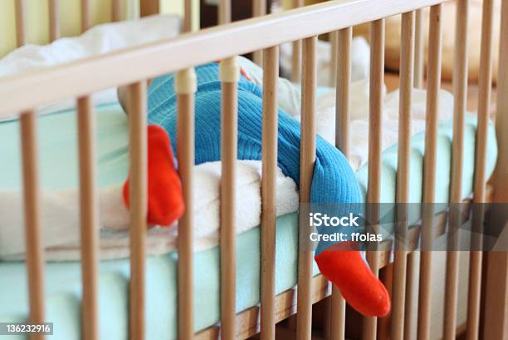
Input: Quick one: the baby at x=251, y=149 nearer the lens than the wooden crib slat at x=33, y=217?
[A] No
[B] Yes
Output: A
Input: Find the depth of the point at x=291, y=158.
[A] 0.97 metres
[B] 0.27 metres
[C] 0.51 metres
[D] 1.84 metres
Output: D
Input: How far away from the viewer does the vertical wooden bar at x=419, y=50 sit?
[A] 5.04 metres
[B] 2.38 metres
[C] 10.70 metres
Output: B
